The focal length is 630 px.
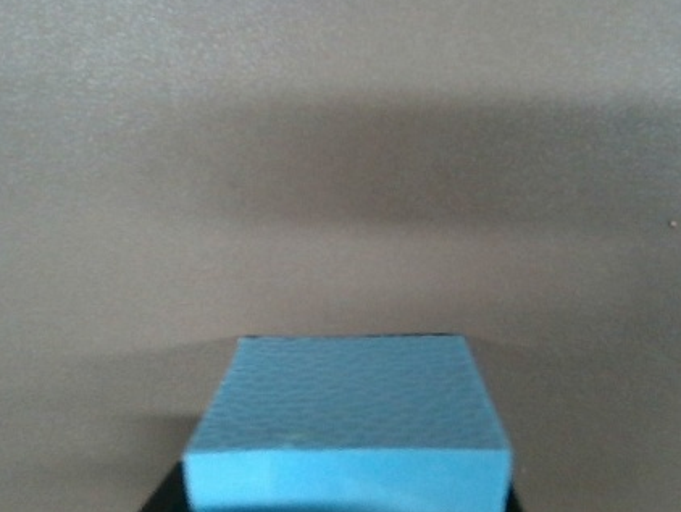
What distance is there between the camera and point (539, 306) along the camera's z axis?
16.9 cm

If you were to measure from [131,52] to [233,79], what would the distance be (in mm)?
25

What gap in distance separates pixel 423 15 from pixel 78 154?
0.092m

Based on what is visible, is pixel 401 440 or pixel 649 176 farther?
pixel 649 176

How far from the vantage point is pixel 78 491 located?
0.592 ft

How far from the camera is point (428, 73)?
15.6 cm

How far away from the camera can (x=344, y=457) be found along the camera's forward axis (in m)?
0.112

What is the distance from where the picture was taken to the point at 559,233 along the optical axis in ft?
0.542

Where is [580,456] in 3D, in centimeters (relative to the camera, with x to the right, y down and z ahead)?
(7.2, 6.0, 18.0)

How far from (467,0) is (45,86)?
104 mm

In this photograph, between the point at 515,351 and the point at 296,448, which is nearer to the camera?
the point at 296,448

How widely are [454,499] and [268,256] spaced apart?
0.079 meters

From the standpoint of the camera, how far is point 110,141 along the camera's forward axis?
159 millimetres

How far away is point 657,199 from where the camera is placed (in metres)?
0.163

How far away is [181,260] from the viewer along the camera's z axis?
0.544 feet

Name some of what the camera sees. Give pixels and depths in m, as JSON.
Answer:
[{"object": "block", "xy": [347, 441], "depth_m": 0.114}]

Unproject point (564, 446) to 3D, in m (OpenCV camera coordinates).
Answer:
(0.066, 0.056, 0.179)
